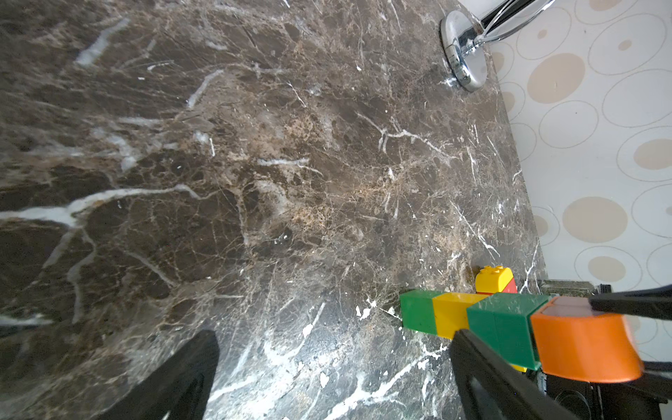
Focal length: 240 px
the green brick @ (416, 299) left-right offset relative to the gripper: 3 inches to the right
the yellow brick @ (493, 277) left/right from fingers: 9 inches to the right
the green brick @ (416, 299) axial distance ahead of gripper: 4 inches
the yellow brick @ (493, 277) depth along approach from the gripper tips: 8 inches
